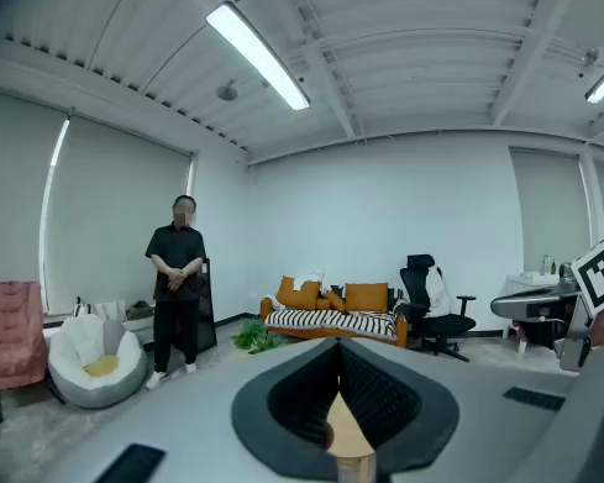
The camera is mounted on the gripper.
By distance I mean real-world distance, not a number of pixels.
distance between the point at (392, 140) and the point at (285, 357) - 113.9 inches.
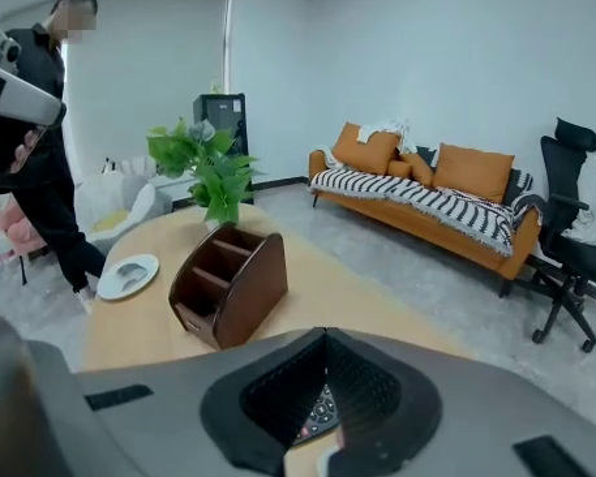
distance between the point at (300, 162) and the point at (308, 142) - 11.7 inches.
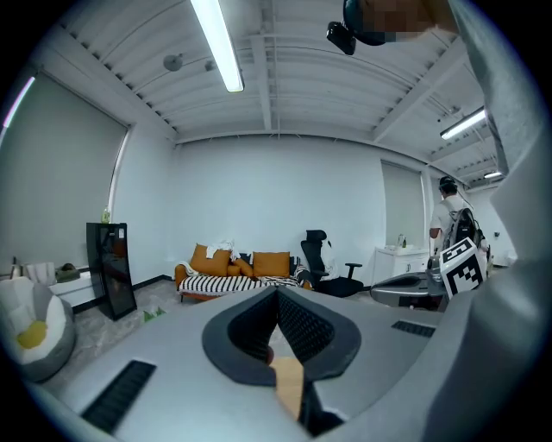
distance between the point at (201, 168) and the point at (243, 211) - 46.4 inches.
